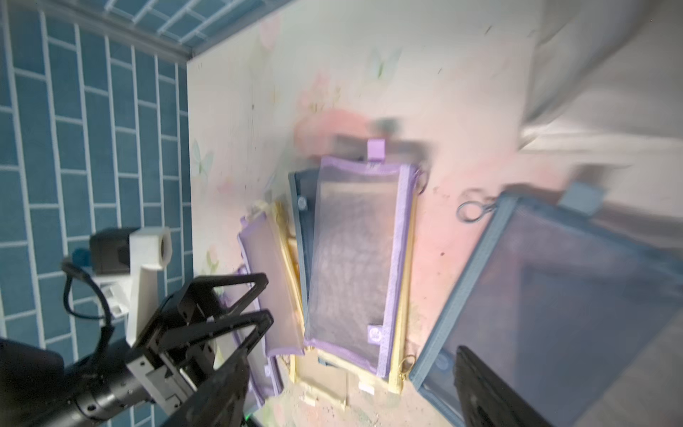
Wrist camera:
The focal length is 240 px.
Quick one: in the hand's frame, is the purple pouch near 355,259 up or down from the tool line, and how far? You'd move 3.3 inches down.
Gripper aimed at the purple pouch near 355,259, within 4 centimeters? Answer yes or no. no
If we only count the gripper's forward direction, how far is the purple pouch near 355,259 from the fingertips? 7.0 inches or so.
